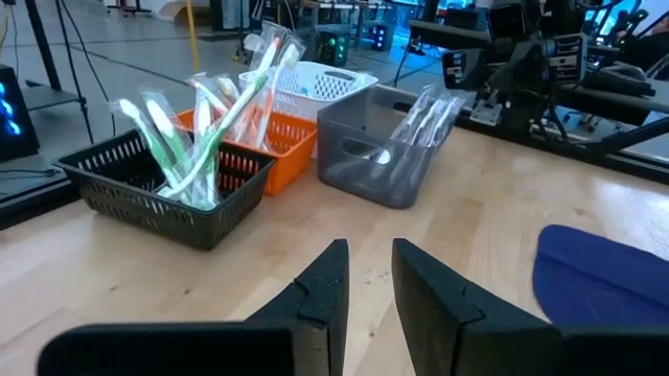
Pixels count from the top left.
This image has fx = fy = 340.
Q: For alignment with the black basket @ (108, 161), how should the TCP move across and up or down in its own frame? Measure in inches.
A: 9.2 inches left and 1.1 inches down
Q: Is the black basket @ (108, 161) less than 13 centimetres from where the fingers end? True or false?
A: false
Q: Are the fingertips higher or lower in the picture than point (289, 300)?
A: higher
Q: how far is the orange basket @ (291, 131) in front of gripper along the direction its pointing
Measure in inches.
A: around 13.3 inches
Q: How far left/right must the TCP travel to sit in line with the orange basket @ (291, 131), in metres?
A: 0.071 metres left
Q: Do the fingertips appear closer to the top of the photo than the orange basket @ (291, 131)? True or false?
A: false
